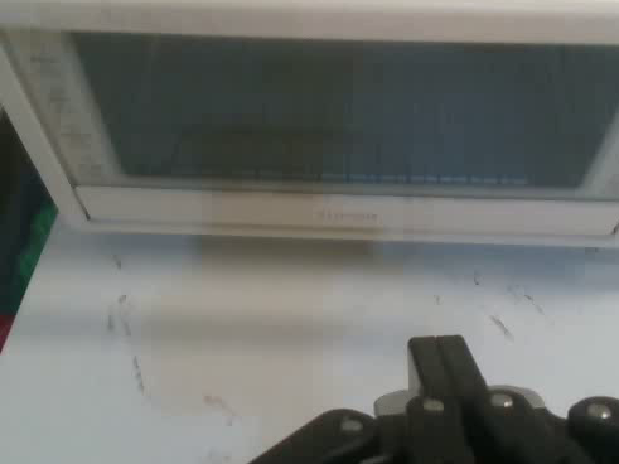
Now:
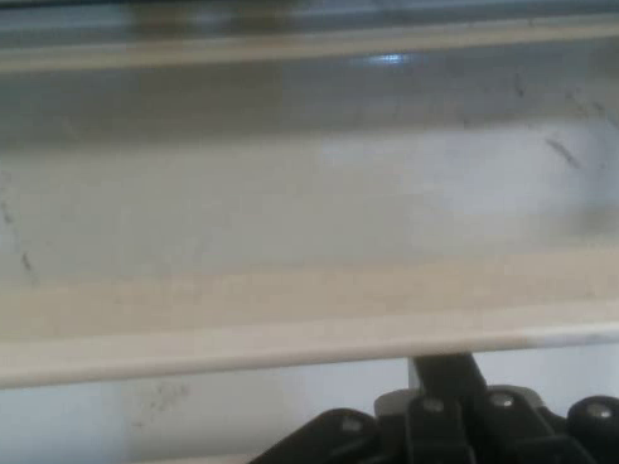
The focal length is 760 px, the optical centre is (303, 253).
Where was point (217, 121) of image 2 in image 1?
[271, 281]
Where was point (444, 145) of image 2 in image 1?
[420, 312]
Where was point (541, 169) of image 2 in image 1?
[485, 335]
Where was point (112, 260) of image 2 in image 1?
[191, 365]
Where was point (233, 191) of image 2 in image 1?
[276, 327]
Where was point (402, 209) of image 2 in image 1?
[388, 352]
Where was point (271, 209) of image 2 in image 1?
[300, 342]
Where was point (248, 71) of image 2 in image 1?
[295, 250]
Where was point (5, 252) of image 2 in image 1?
[123, 353]
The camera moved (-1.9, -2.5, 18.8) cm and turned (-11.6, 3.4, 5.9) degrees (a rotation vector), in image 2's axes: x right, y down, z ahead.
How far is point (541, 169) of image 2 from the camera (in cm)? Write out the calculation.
Match in image 1: (485, 335)
Lens distortion: small
With the camera's turn undone = (485, 335) rotated by (11.6, -3.4, -5.9) degrees = (437, 164)
Disparity in x = 437 − 541 = -104 px
Pixels from centre = 437 − 303 = 134 px
Depth = (focal length × move right − pixels from centre × move ahead) / disparity = (760 × (-1.9) − 134 × 18.8) / (-104) = (-1444 − 2519.2) / (-104) = -3963.2 / (-104) = 38.1 cm
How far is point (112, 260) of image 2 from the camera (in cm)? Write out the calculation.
Match in image 1: (191, 365)
Lens distortion: small
With the camera's turn undone = (191, 365) rotated by (11.6, -3.4, -5.9) degrees = (150, 224)
Disparity in x = 150 − 112 = 38 px
Pixels from centre = 150 − 303 = -153 px
Depth = (focal length × move right − pixels from centre × move ahead) / disparity = (760 × (-1.9) − (-153) × 18.8) / 38 = (-1444 − (-2876.4)) / 38 = 1432.4 / 38 = 37.7 cm
